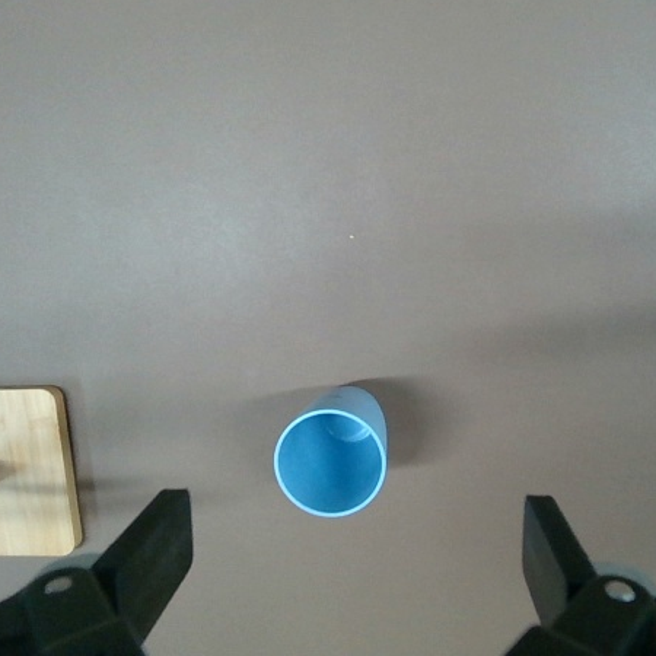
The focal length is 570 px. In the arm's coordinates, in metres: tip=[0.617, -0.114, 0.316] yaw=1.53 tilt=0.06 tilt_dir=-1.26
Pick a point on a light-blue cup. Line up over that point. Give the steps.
Light-blue cup: pixel (328, 459)
Spot straight below the gripper: (404, 343)
Error right in the picture ≈ -0.063 m
Error up in the picture ≈ -0.092 m
Picture right, in the arm's axes = (cos(yaw), sin(yaw)) = (cos(1.53), sin(1.53)) = (0.041, 0.999)
Picture up, in the arm's axes = (-sin(yaw), cos(yaw)) = (-0.999, 0.041)
Move = error right × picture right + error up × picture up = -0.063 × (0.041, 0.999) + (-0.092) × (-0.999, 0.041) = (0.089, -0.067) m
Target = tip + move = (0.617, -0.114) + (0.089, -0.067) = (0.706, -0.181) m
Distance to move = √(0.089² + (-0.067)²) = 0.111 m
Lined up to begin with (within 0.02 m)? 0.111 ≥ 0.02, so no
